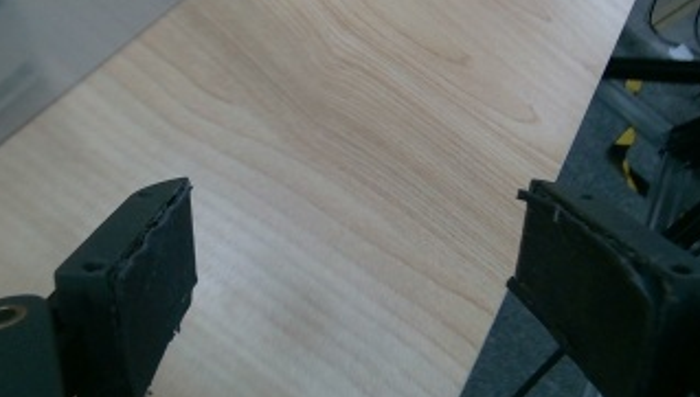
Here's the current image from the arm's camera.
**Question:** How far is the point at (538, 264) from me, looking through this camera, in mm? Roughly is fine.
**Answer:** about 96 mm

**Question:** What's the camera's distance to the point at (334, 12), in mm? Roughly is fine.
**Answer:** about 207 mm

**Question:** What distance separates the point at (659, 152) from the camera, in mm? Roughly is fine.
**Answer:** about 1204 mm

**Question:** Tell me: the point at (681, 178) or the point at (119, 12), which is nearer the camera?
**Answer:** the point at (119, 12)

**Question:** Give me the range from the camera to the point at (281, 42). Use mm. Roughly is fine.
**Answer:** about 192 mm

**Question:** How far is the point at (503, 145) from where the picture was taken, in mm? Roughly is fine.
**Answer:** about 218 mm

